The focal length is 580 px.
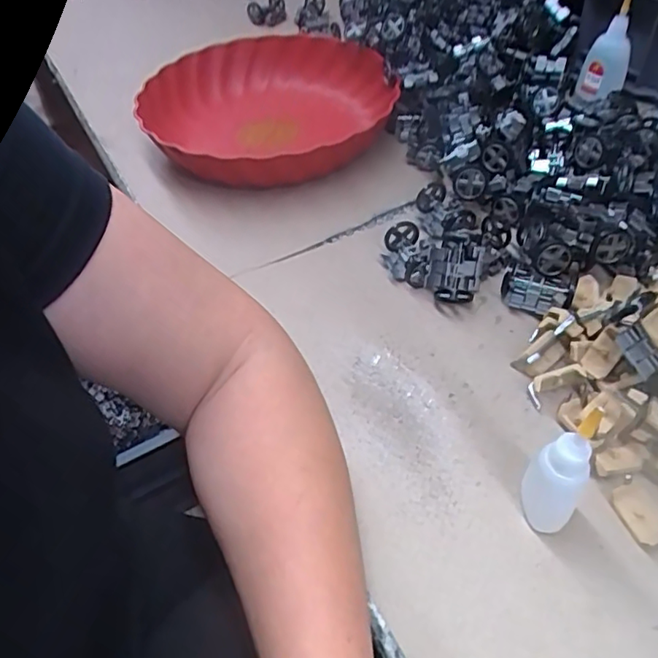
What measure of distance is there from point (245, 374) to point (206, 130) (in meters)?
0.403

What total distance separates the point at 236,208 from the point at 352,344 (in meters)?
0.205

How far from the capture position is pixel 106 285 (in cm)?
26.7

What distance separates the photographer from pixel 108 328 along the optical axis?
0.273 meters

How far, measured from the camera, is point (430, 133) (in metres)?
0.582

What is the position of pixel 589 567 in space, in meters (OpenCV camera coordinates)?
(0.133, 0.121, 0.297)

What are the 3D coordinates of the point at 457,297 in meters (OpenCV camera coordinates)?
(0.094, -0.023, 0.428)

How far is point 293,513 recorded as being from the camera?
0.268 m

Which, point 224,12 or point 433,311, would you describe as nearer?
point 433,311

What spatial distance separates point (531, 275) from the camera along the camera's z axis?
0.424m

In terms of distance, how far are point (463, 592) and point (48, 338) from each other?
233 mm

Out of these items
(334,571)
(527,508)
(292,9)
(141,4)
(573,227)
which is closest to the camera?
(334,571)

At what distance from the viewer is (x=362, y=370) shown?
390 mm

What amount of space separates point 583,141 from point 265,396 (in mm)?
349

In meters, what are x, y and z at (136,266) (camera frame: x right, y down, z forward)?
(-0.090, -0.029, 0.274)

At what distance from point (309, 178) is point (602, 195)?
0.259m

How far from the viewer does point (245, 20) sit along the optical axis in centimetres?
91.0

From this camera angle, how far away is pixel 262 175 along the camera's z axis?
527 mm

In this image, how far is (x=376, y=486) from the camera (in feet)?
1.091

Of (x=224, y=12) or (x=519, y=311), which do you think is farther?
(x=224, y=12)

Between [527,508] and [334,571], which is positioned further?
[527,508]

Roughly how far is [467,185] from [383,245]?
8.7 centimetres

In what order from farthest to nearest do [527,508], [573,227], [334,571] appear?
[573,227] > [527,508] > [334,571]
